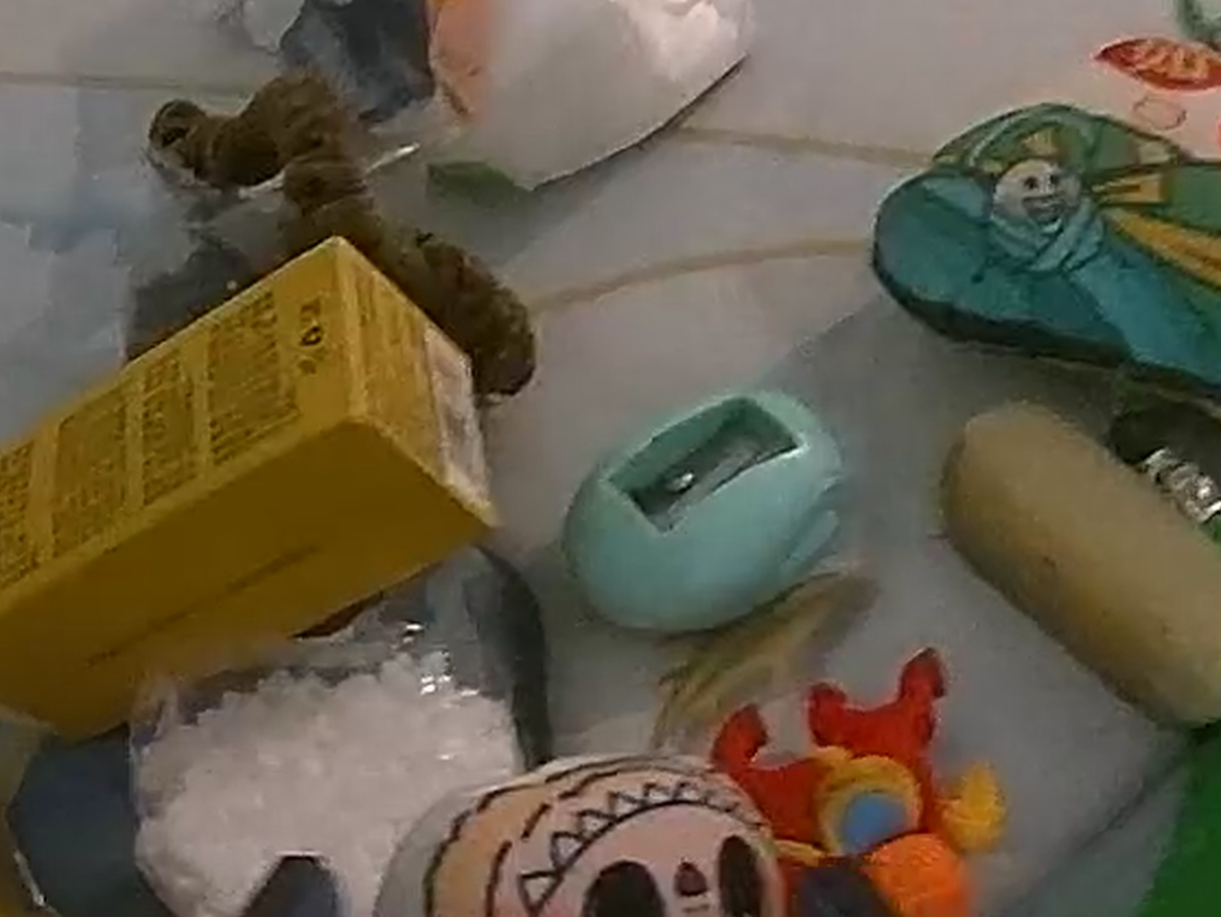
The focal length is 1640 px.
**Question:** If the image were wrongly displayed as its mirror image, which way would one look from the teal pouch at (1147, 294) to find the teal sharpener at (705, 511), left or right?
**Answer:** right

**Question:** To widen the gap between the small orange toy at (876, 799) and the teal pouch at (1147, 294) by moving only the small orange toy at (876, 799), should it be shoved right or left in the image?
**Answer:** left

